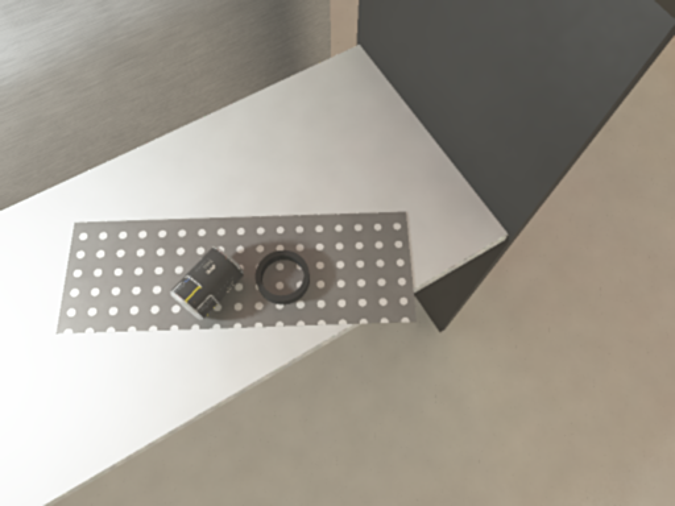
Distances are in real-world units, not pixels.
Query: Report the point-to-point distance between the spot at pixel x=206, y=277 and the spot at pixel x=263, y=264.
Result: 10.8 cm
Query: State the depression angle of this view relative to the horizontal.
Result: 68°
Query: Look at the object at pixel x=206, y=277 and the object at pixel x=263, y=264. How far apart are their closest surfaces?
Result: 2.0 cm
